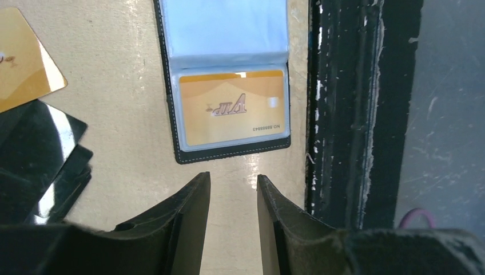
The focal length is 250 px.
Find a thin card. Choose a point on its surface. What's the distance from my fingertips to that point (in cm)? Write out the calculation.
Where the fingertips would meet: pixel (233, 180), depth ≈ 14.8 cm
Thin card: pixel (233, 102), depth ≈ 20.0 cm
Ahead = object depth − fingertip depth = 20.0 − 14.8 = 5.2 cm
Right of the fingertips ≈ -0.3 cm
Down from the fingertips ≈ -5.4 cm
Straight-line distance = √(ahead² + right² + down²) = √(5.2² + (-0.3)² + (-5.4)²) = 7.5 cm
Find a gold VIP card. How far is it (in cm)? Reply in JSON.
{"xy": [31, 75], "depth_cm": 16.2}
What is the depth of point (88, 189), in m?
0.190
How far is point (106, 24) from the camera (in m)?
0.171
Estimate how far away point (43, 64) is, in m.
0.164
